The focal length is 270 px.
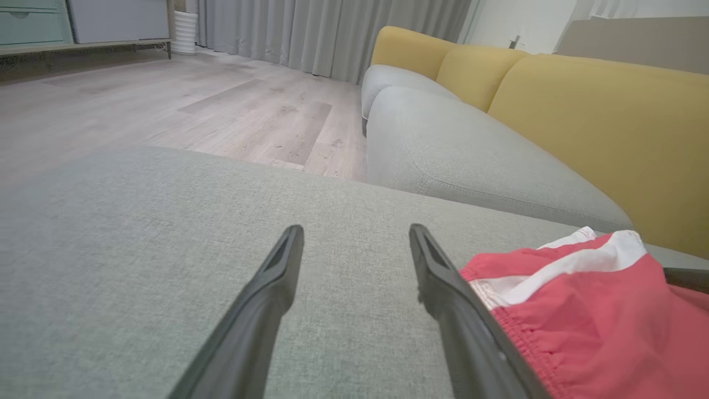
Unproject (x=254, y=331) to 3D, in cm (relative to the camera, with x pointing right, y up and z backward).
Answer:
(-2.4, -2.9, -6.4)

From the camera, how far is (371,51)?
10.503 feet

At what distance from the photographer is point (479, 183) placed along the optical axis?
527 millimetres

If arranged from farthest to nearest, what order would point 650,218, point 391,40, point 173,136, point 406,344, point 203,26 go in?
point 203,26
point 391,40
point 173,136
point 650,218
point 406,344

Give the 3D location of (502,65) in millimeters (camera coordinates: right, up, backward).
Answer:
(797, 785, -1424)

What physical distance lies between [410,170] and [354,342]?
45.5cm

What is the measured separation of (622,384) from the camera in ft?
0.374

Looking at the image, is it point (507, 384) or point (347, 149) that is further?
point (347, 149)

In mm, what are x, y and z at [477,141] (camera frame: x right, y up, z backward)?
(313, 178, -684)

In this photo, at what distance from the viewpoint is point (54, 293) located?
0.464ft

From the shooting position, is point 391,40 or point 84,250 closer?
point 84,250

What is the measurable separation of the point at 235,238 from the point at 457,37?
3.805 metres

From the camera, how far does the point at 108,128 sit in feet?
3.475

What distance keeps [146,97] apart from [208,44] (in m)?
2.276

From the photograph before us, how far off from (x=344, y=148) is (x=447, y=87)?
48.09 inches

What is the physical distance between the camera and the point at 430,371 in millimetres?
147

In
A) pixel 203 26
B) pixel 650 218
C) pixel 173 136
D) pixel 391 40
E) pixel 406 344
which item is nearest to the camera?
pixel 406 344

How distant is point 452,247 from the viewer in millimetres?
250

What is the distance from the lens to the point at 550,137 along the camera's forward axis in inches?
37.98

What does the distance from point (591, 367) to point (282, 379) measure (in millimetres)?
145

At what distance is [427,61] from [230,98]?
1735 millimetres

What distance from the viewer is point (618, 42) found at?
3.557 ft

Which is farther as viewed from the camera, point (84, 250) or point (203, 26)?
point (203, 26)
